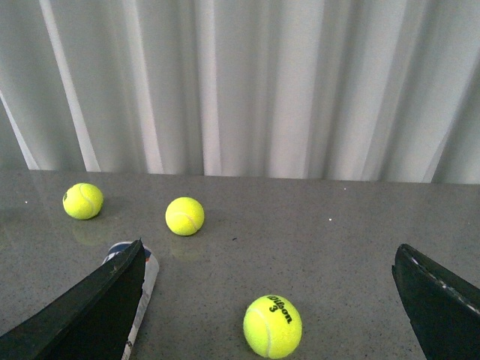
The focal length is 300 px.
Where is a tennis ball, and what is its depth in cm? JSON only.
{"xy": [271, 326], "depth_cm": 31.6}
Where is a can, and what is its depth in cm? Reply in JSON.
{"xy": [151, 271], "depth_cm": 44.1}
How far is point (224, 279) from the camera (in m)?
0.45
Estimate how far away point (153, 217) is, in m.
0.58
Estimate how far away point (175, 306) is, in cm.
40.8
